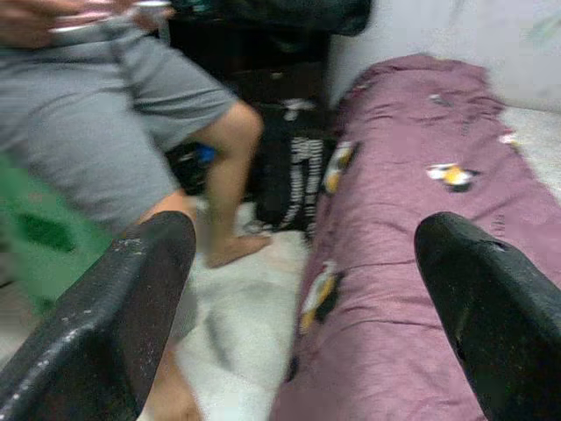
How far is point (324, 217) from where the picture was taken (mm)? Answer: About 1023 millimeters.
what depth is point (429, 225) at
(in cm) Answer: About 9.9 centimeters.
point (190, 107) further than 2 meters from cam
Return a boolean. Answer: False
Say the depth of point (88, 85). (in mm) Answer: About 596 millimeters.
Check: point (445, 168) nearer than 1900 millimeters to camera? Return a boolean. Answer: True
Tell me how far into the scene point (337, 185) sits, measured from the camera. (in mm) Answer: About 1036 millimeters.
